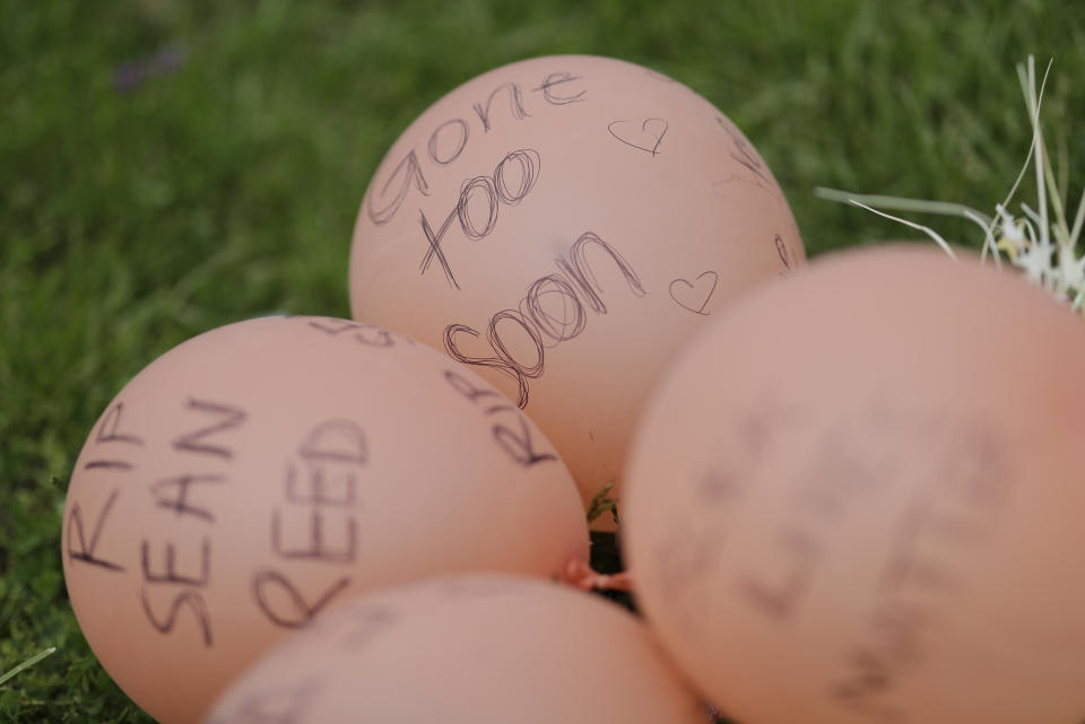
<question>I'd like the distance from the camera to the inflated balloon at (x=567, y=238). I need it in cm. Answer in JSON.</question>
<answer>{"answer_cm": 93.2}</answer>
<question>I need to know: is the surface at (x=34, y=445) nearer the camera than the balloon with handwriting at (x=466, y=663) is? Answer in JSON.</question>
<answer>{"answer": false}</answer>
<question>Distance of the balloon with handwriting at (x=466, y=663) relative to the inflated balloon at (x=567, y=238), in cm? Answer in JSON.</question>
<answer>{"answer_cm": 26.9}</answer>
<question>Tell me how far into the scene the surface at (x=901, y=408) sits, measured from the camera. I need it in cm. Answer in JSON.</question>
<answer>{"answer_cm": 73.1}</answer>
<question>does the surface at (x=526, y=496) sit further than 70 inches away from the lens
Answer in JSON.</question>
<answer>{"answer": false}</answer>
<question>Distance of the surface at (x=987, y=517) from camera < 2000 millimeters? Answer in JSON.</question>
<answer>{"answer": true}</answer>
